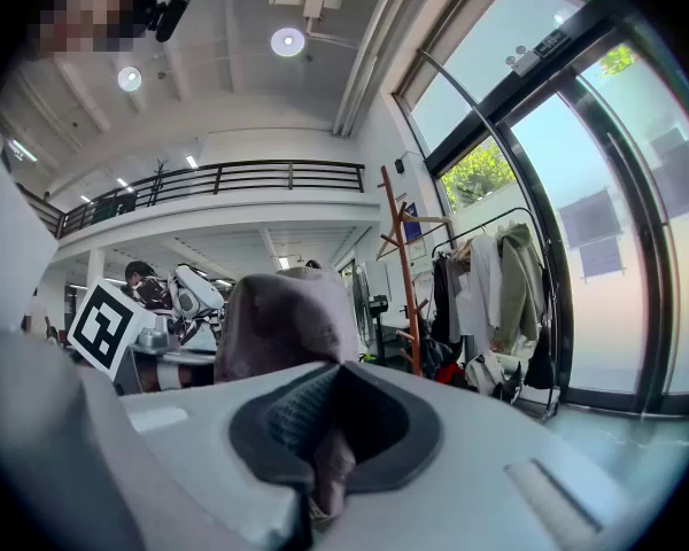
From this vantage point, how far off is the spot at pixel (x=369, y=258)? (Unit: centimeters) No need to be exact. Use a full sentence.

From the viewpoint of this photo, the spot at pixel (x=369, y=258) is 333 centimeters away.

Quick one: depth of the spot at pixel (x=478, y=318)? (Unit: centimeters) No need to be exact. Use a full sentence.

The depth of the spot at pixel (x=478, y=318) is 98 centimeters.

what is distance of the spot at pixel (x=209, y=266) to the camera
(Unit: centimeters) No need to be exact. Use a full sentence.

The camera sees the spot at pixel (x=209, y=266) at a depth of 402 centimeters.

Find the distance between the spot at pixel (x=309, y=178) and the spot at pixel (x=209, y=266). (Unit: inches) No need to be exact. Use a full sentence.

The 3D distance between the spot at pixel (x=309, y=178) and the spot at pixel (x=209, y=266) comes to 142 inches.

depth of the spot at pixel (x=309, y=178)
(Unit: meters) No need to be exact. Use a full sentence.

Relative to the camera, the spot at pixel (x=309, y=178) sits at a depth of 2.78 meters.

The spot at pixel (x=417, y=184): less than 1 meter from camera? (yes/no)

no

